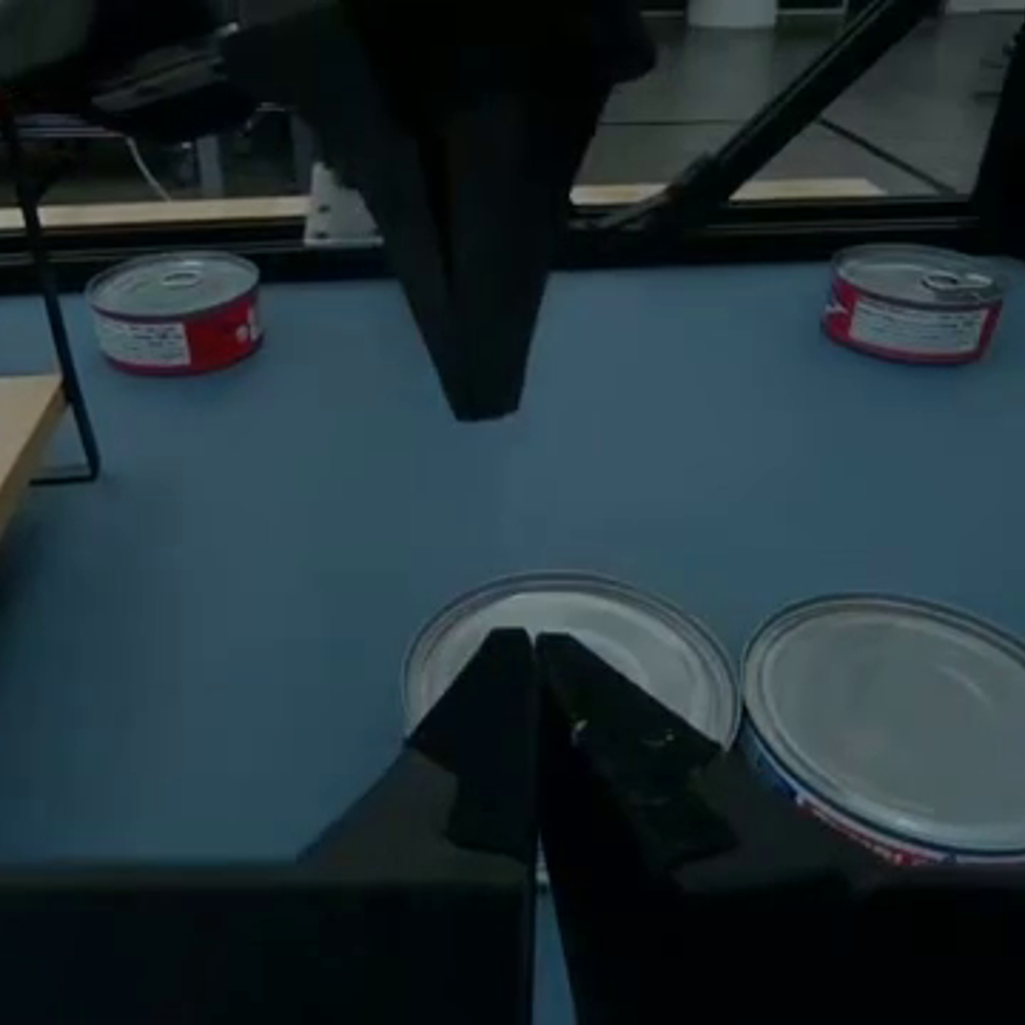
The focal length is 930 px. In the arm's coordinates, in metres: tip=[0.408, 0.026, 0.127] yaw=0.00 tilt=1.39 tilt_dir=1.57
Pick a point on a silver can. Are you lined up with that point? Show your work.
Silver can: at (926, 736)
Spot straight below the gripper: below the picture
Gap right in the picture: about 0.102 m
Gap up in the picture: about 0.082 m
Picture right, in the arm's axes = (cos(yaw), sin(yaw)) = (cos(0.00), sin(0.00)) = (1.000, 0.000)
Picture up, in the arm's axes = (-sin(yaw), cos(yaw)) = (0.000, 1.000)
Move = gap right * picture right + gap up * picture up = 0.102 * (1.000, 0.000) + 0.082 * (0.000, 1.000) = (0.102, 0.082) m
New position = tip + move = (0.408, 0.026) + (0.102, 0.082) = (0.510, 0.108) m
Length of the move = sqrt(0.102^2 + 0.082^2) = 0.131 m
Lined up (within 0.02 m)? 0.131 >= 0.02, so no
